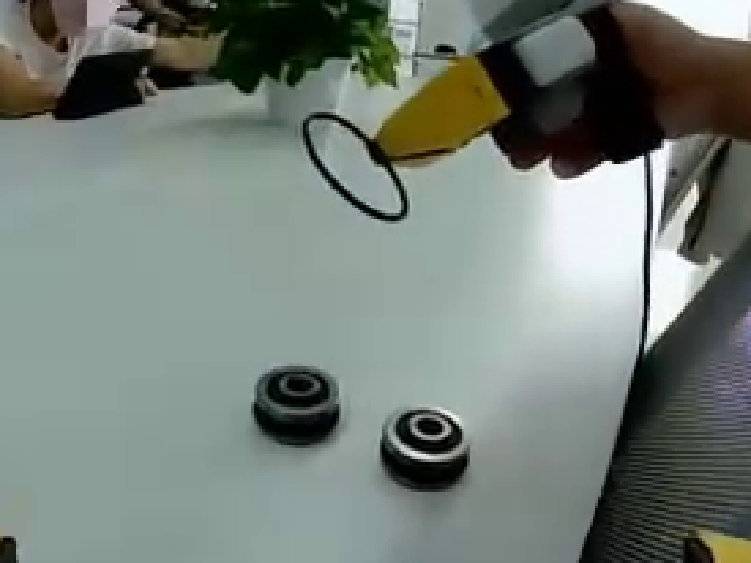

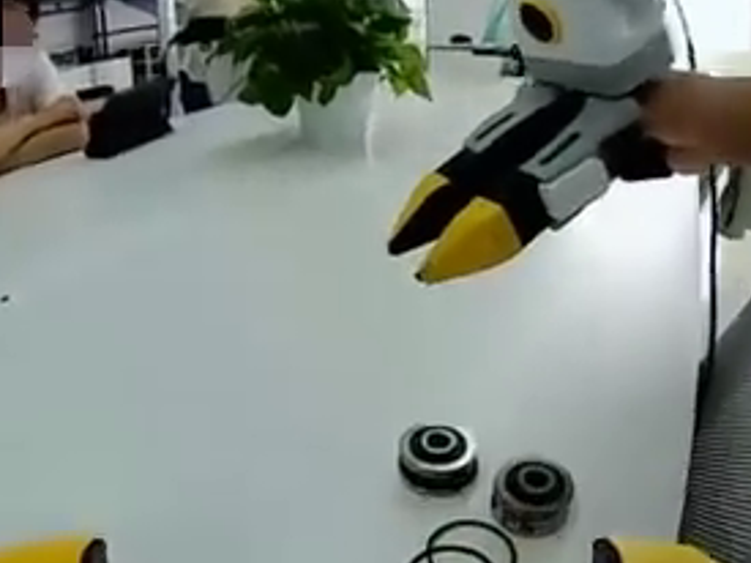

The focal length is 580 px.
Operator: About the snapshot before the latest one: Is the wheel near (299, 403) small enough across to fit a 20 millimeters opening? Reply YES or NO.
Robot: NO.
